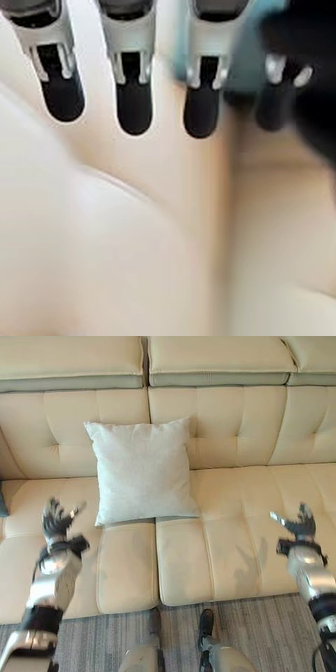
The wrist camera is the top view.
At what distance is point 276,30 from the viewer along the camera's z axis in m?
0.06

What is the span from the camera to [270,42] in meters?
0.06

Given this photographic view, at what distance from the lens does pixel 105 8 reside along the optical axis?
0.14m

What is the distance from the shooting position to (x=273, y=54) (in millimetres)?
65
